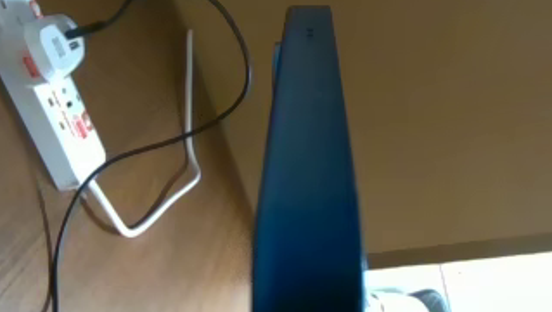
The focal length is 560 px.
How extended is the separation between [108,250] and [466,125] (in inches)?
21.79

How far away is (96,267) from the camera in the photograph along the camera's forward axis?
0.557m

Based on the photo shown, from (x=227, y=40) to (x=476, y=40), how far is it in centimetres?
37.6

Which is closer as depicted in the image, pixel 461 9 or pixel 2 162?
pixel 2 162

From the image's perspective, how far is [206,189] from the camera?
84.2cm

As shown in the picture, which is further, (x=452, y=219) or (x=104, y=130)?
(x=452, y=219)

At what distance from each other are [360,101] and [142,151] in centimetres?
35.3

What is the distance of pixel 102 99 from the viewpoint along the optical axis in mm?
628

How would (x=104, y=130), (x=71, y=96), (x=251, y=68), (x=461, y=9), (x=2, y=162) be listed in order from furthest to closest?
1. (x=251, y=68)
2. (x=461, y=9)
3. (x=104, y=130)
4. (x=71, y=96)
5. (x=2, y=162)

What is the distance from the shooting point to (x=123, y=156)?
0.637m

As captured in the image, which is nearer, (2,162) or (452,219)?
(2,162)

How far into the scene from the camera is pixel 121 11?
0.688 metres

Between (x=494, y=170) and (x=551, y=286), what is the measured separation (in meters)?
2.369

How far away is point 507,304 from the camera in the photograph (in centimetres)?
296.6

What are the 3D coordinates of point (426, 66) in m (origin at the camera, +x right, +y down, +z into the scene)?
(0.224, -0.132, 0.818)

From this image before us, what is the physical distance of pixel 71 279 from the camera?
0.522 meters

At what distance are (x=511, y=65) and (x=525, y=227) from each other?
294mm

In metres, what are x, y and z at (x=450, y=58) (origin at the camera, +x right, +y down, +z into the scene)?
(0.256, -0.143, 0.804)

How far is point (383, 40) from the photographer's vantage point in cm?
81.6

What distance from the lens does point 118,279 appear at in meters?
0.591

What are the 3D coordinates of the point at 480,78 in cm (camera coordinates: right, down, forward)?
(30.1, -11.4, 80.8)

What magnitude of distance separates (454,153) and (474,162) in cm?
3.6

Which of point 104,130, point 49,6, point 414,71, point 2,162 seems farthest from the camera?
point 414,71
